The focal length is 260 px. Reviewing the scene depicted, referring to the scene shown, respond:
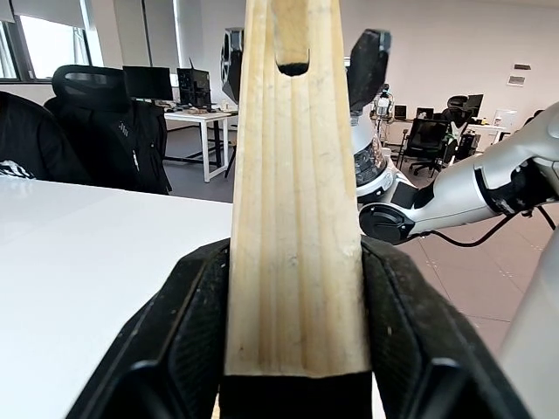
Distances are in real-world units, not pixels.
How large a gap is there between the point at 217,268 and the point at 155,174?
107.8 centimetres

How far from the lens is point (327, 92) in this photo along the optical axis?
0.300ft

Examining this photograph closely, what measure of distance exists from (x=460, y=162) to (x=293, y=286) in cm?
34.6

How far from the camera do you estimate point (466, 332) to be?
5.3 centimetres

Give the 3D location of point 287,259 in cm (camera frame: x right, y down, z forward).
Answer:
(0.0, 1.0, 7.6)

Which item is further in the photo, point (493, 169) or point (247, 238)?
point (493, 169)

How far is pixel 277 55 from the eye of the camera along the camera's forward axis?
0.097 meters

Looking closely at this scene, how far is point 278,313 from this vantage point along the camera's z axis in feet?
0.238

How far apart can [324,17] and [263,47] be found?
26 millimetres

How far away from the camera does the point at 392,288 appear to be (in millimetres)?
61

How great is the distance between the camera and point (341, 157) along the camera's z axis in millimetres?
86

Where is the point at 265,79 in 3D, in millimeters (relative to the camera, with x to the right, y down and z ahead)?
(-7, -52, 95)

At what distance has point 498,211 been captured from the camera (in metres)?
0.301

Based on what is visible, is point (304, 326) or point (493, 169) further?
point (493, 169)

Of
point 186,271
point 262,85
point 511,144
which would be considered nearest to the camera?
point 186,271

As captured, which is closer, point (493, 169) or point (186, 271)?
point (186, 271)

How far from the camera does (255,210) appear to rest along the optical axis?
82 mm

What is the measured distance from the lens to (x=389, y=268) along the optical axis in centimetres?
6.7

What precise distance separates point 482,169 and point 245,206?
324 millimetres

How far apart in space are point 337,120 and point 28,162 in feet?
3.538

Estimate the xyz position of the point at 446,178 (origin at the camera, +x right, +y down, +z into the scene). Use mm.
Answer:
(199, -59, 330)

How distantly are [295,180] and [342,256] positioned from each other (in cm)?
2.8

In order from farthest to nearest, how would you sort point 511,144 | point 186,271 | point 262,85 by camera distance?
point 511,144 → point 262,85 → point 186,271
